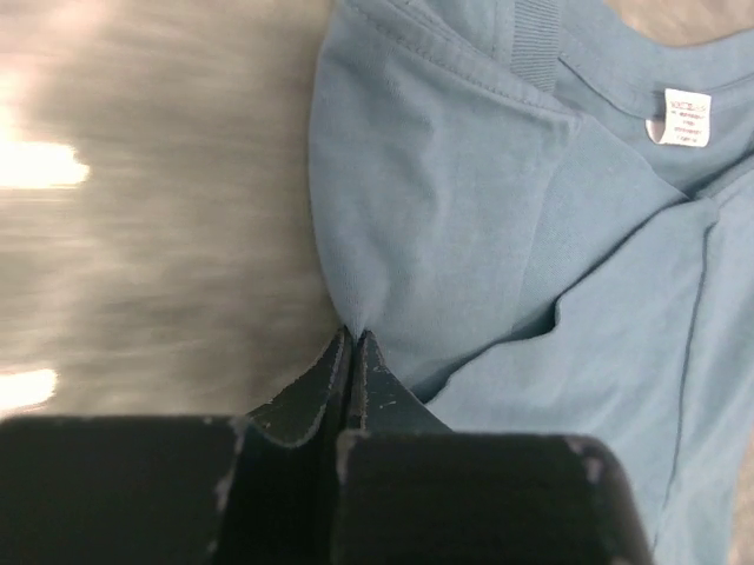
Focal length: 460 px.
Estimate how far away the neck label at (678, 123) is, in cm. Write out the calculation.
Physical span ≈ 2.1 cm
Endpoints: (675, 144), (684, 91)
Span in the image = √((684 - 675)² + (144 - 91)²) = 54 px
Distance = focal length × physical span / span in the image = 460 × 2.1 / 54 = 17.9 cm
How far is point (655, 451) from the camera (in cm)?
25.1
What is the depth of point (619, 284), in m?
0.202
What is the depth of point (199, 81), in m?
0.112
